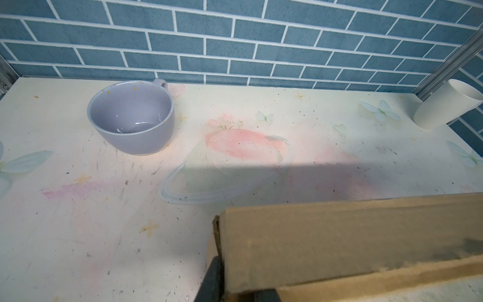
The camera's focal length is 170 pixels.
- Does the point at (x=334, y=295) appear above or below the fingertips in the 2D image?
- In the 2D image, the point at (x=334, y=295) is below the fingertips.
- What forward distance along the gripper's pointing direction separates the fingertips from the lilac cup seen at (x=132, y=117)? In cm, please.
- Around 27.2 cm forward.
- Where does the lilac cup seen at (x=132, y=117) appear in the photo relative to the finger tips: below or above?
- The lilac cup seen at (x=132, y=117) appears above the finger tips in the photo.
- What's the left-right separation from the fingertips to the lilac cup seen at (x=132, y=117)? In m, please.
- It's 0.203 m left.
